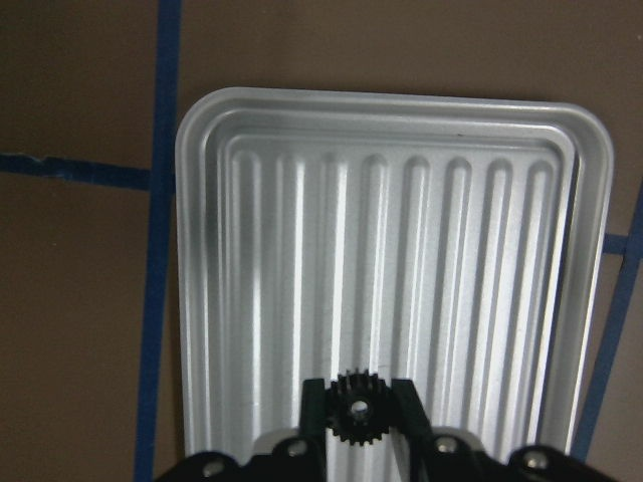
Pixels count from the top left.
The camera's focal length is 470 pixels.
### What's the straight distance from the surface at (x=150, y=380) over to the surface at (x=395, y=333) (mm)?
127mm.

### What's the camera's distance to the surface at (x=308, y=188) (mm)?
221mm.

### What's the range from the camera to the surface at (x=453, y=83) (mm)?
219mm.

